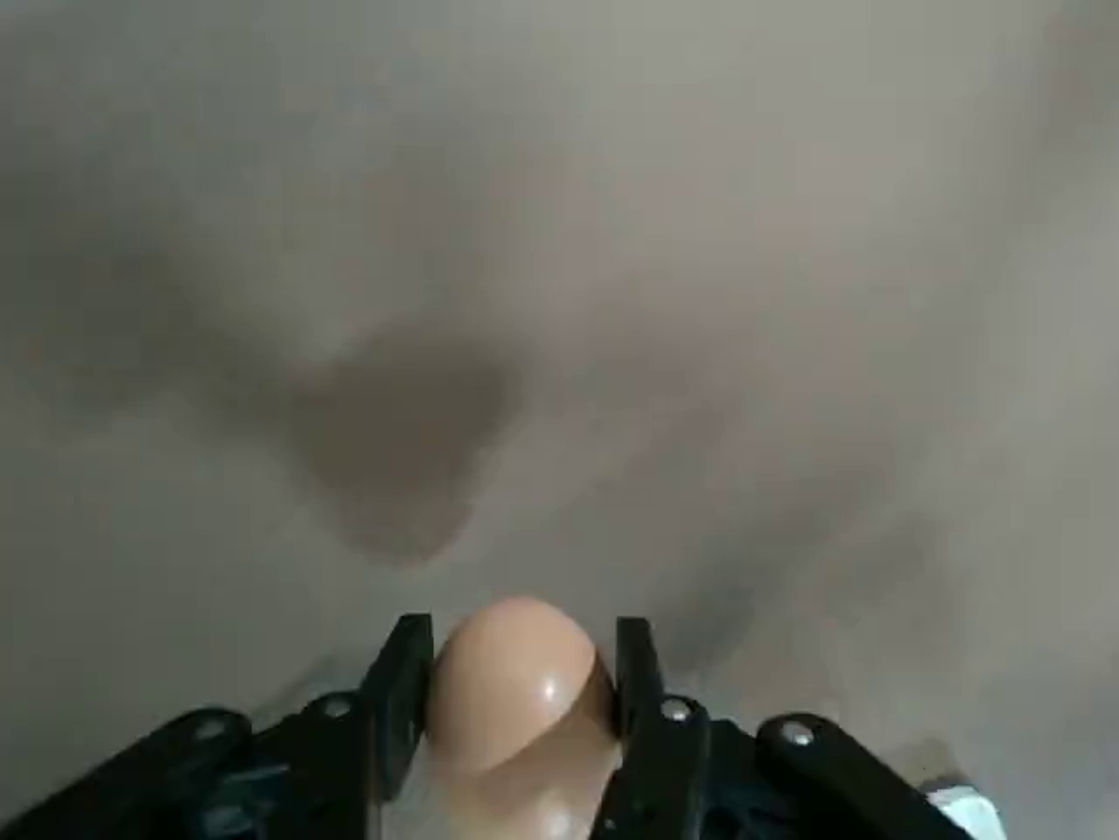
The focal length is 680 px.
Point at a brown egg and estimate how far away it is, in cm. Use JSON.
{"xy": [514, 665], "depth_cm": 13.2}
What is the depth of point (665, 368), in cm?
19.6
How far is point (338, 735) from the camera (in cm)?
10.0
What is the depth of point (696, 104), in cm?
17.6
